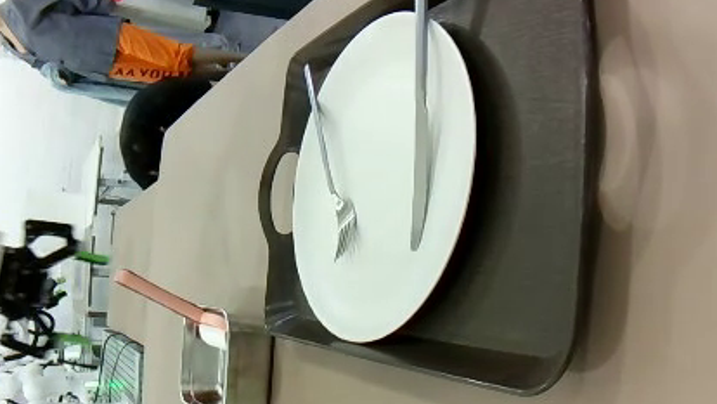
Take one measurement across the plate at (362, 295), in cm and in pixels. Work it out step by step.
Actual span: about 24.1 cm
Edge pixels: (351, 341), (413, 28)
Apparent span = sqrt((413 - 351)^2 + (341 - 28)^2) = 319 px
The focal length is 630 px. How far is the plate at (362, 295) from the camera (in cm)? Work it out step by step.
Distance from the camera = focal length * actual span / apparent span = 630 * 24.1 / 319 = 47.6 cm
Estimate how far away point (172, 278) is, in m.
1.09
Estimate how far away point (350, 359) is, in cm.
52.9
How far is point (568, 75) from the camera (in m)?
0.34
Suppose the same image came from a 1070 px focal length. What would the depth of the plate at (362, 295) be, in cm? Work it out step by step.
Distance from the camera = focal length * actual span / apparent span = 1070 * 24.1 / 319 = 80.8 cm
